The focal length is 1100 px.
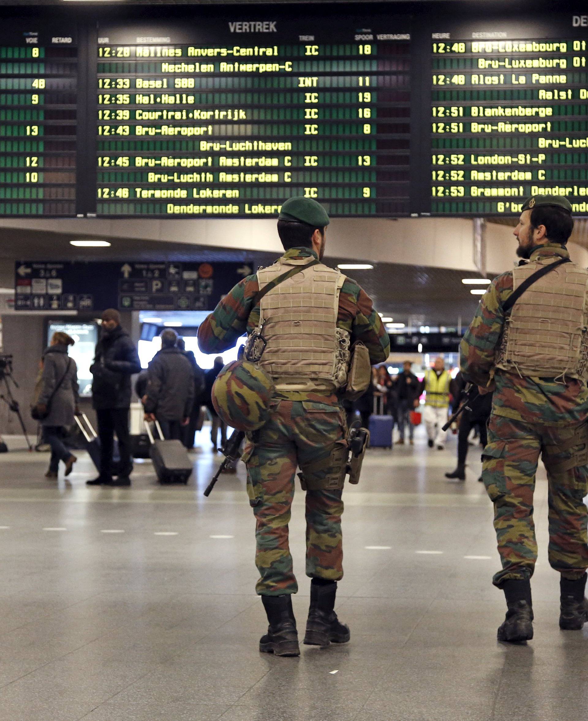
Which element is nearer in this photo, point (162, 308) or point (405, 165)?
point (405, 165)

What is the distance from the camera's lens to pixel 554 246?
479 centimetres

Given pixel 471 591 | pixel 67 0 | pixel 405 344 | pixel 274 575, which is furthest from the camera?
pixel 405 344

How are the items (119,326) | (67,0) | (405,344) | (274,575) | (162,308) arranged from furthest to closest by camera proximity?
(405,344)
(162,308)
(119,326)
(67,0)
(274,575)

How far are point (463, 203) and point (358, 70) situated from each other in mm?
1414

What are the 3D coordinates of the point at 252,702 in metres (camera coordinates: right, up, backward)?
(-0.13, -1.10, -3.53)

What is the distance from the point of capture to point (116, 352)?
452 inches

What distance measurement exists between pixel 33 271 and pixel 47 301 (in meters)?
0.53

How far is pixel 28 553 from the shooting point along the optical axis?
6867 mm

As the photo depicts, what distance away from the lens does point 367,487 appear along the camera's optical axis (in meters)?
11.8

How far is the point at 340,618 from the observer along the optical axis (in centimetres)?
496

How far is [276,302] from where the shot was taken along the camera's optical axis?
4410 millimetres

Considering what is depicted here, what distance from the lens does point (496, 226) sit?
17938 mm

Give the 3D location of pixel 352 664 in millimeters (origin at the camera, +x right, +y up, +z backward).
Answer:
(216, -1134, -4086)

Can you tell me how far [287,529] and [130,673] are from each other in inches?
33.0

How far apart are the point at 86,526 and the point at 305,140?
3.60 m

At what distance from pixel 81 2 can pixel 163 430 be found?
5.94m

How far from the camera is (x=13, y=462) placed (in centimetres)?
1541

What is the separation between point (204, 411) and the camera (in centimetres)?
2773

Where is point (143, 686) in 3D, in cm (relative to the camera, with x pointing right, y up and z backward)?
(-51, -112, -375)

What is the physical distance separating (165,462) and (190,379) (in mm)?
1771

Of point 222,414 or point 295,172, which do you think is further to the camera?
point 295,172

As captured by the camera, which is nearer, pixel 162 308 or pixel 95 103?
pixel 95 103
